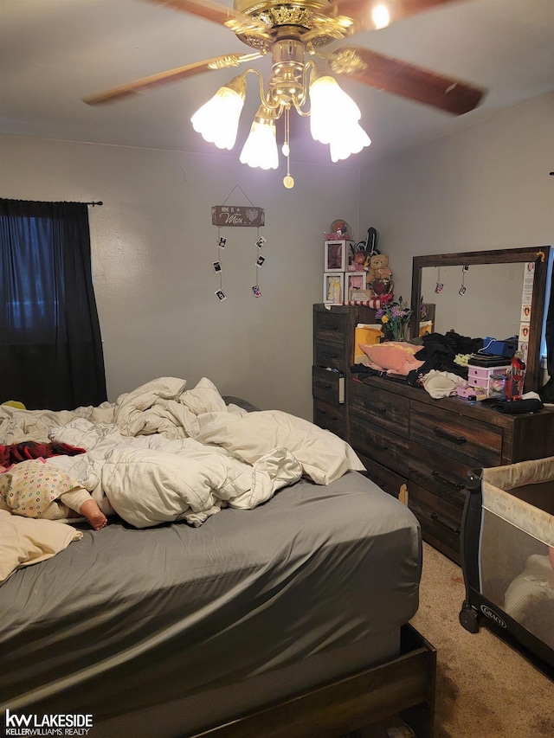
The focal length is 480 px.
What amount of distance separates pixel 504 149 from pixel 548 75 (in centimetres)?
52

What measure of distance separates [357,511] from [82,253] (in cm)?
267

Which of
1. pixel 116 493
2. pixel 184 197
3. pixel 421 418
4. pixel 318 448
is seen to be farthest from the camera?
pixel 184 197

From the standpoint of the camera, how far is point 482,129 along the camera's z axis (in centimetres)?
287

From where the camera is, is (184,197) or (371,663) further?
(184,197)

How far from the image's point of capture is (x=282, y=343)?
13.3ft

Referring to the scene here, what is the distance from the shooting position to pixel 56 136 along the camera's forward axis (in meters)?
3.15

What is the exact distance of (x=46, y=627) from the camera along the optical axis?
1.25m

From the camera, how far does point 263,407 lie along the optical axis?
13.5 feet

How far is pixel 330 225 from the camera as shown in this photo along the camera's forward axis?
13.3ft

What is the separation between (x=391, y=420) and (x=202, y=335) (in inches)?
64.0

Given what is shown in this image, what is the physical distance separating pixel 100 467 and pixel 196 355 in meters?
2.07

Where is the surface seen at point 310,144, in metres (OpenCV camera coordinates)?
(0.23, -1.54, 3.29)

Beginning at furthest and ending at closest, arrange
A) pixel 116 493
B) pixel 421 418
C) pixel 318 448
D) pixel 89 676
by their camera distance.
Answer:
1. pixel 421 418
2. pixel 318 448
3. pixel 116 493
4. pixel 89 676

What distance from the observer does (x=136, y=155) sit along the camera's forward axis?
11.3 ft

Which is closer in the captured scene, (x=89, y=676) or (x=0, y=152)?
(x=89, y=676)

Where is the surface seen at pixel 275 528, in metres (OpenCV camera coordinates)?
(0.00, 0.53, 1.59)

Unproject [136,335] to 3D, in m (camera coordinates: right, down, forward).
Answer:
(-1.06, -0.25, 3.62)

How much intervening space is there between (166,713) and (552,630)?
4.50 feet

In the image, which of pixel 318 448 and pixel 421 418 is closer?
pixel 318 448

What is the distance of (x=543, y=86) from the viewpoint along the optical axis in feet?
7.81

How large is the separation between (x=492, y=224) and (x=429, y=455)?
1416mm

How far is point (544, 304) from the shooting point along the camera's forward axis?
2.54m
